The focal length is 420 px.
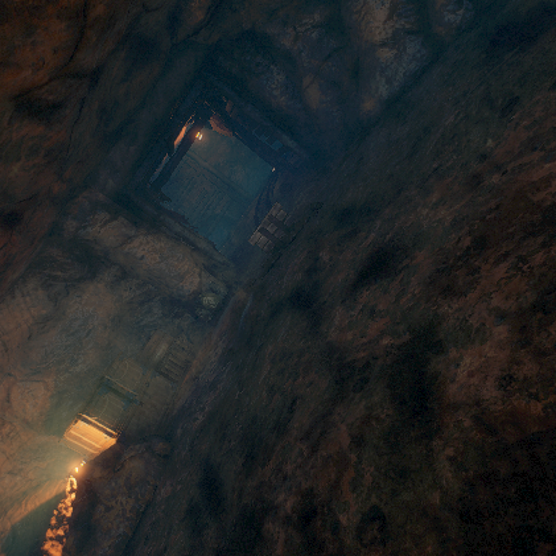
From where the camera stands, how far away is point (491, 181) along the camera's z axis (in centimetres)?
478

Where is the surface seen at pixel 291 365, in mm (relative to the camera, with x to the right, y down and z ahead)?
(163, 1271, 6091)

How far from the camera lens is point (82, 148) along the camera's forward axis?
8.51m

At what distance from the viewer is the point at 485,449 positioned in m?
2.94

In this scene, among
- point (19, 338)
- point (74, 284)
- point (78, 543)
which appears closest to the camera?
point (78, 543)

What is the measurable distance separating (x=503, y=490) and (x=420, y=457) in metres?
0.66

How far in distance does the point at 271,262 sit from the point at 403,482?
6.92m

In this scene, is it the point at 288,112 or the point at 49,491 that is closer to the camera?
the point at 49,491

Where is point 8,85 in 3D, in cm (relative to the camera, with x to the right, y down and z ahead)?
(-288, -205, 432)

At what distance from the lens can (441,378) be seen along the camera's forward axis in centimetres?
367

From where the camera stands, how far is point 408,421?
3654 mm

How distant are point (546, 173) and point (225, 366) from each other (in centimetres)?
639

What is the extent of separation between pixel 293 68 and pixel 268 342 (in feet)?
28.0

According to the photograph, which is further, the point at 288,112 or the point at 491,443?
the point at 288,112

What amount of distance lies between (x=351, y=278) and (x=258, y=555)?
375 centimetres

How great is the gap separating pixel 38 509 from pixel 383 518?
9.56 metres

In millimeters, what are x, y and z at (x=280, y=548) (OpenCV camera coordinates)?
(15, 2510, 3784)

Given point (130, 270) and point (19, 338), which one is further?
point (130, 270)

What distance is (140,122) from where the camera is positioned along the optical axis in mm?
11670

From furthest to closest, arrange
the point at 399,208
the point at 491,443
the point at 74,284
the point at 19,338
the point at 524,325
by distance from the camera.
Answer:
the point at 74,284 > the point at 19,338 > the point at 399,208 > the point at 524,325 > the point at 491,443

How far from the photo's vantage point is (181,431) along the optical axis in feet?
26.5

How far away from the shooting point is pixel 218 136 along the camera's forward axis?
2115 centimetres

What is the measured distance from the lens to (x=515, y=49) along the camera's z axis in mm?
6602
